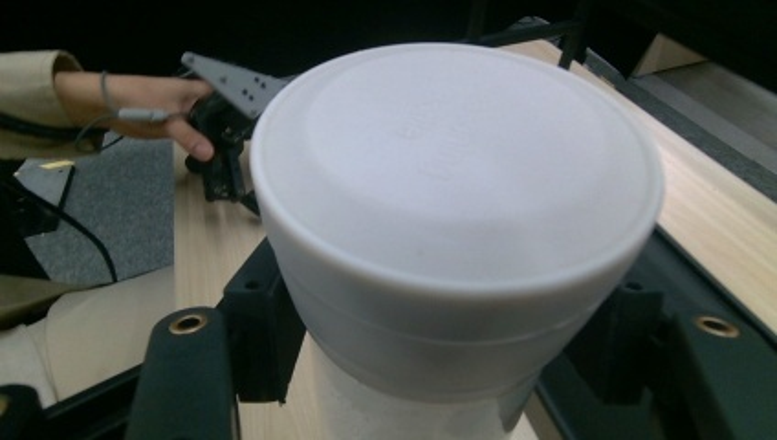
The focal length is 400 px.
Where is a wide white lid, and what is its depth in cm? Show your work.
Location: (457, 171)
Opposite edges: (254, 143), (661, 192)
Apparent size = sqrt((661 - 254)^2 + (192 - 143)^2) = 410 px
Actual size: about 6.0 cm
Depth = focal length * actual size / apparent size = 400 * 6.0 / 410 = 5.9 cm
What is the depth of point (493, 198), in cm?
5.5
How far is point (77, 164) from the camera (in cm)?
139.2
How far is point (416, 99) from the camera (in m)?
0.07
